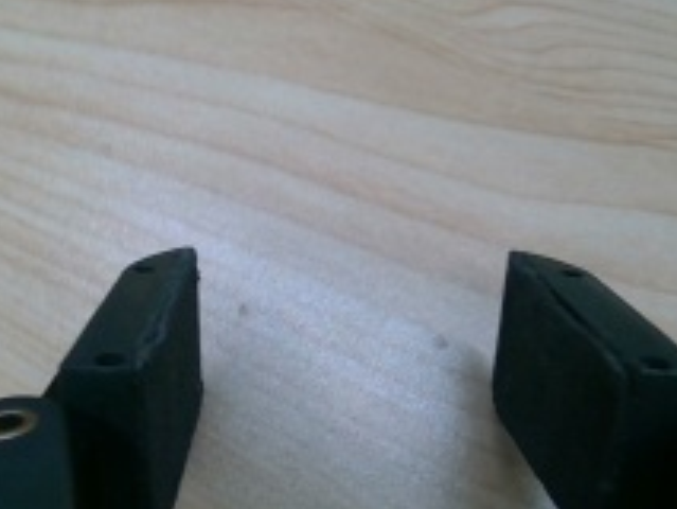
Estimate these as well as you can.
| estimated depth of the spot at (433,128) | 0.140 m |
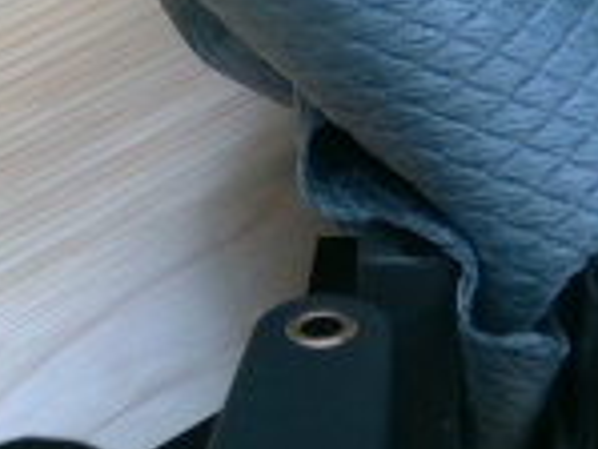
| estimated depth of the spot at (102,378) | 0.132 m |
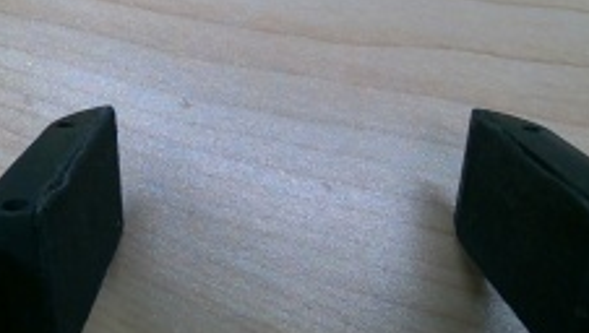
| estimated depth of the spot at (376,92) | 0.121 m |
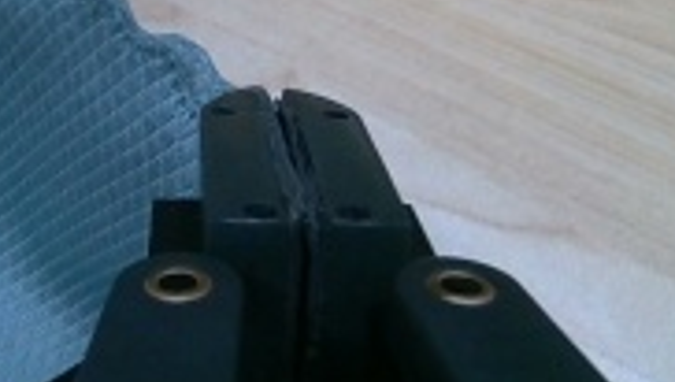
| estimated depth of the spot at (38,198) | 0.130 m |
